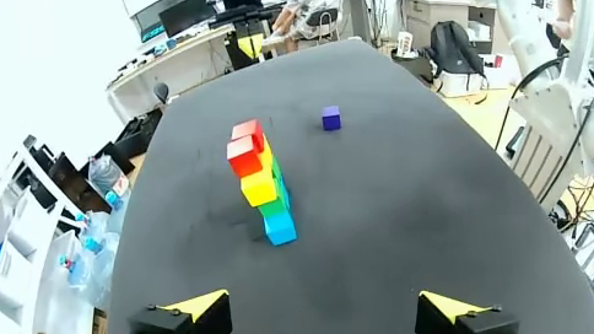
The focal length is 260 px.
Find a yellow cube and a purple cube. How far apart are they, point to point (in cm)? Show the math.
Yellow cube: pixel (259, 189), depth ~ 26.7 cm
Purple cube: pixel (330, 114), depth ~ 42.3 cm
Offset in the image plane ~ 15.7 cm
Depth offset = 42.3 - 26.7 = 15.6 cm
Distance = sqrt(offset in the image plane**2 + depth offset**2) = sqrt(15.7**2 + 15.6**2) = 22.1 cm
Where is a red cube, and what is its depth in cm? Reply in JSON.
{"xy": [241, 151], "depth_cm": 25.6}
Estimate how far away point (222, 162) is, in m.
0.446
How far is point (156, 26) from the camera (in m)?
2.225
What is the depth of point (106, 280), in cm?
82.6
